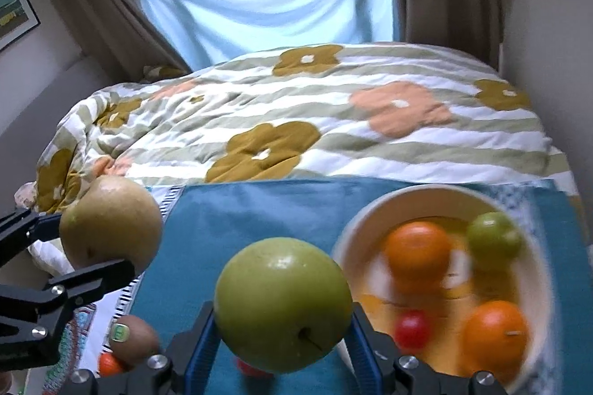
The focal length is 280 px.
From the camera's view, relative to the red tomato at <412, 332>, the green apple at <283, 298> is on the left.
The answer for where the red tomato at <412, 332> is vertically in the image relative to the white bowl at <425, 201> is down.
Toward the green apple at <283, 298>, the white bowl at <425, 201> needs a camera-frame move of 5.4 inches left, 2.2 inches down and 5.8 inches back.
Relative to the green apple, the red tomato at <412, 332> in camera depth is farther.
